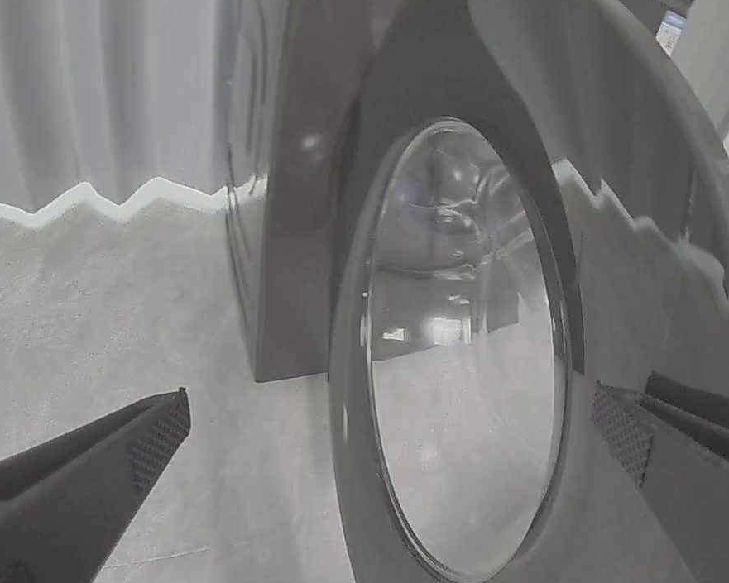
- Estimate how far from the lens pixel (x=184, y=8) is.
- I'd estimate 67.5cm.
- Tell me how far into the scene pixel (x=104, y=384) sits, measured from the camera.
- I'd say 68.1cm.
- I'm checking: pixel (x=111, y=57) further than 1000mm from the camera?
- No.
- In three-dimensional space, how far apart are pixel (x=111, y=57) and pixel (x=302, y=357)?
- About 68.2cm.
